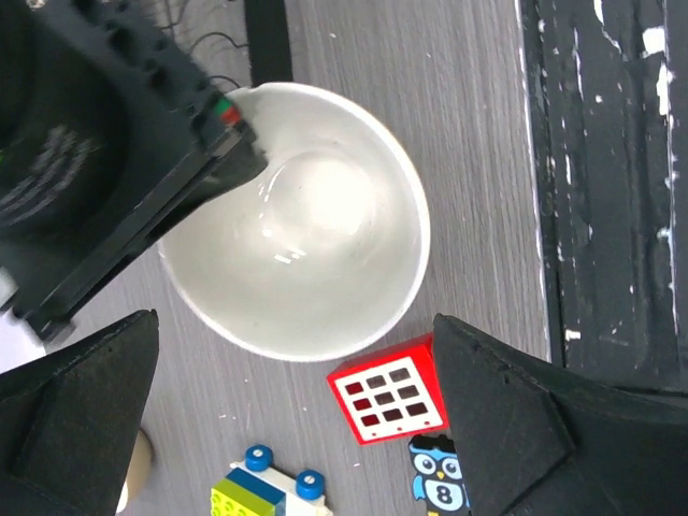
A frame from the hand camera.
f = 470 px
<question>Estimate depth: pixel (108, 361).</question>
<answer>It's about 104 mm away.</answer>
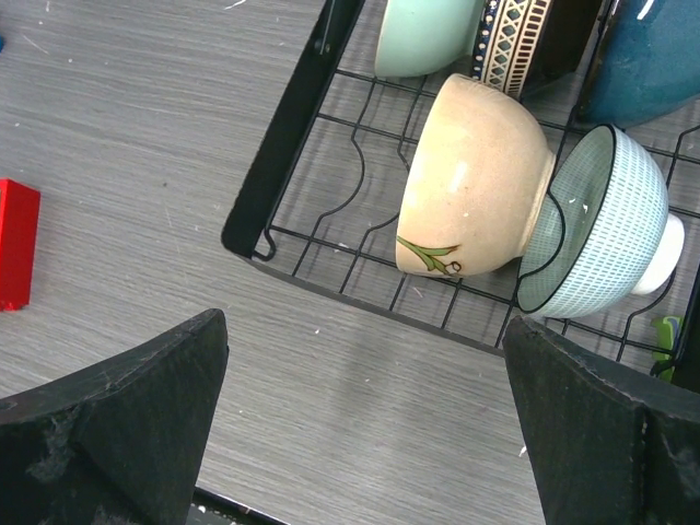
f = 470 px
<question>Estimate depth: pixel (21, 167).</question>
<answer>It's about 418 mm away.</answer>
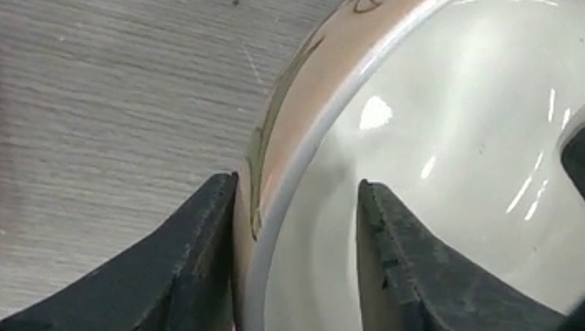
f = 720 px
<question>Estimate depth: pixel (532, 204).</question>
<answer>It's about 171 mm away.</answer>
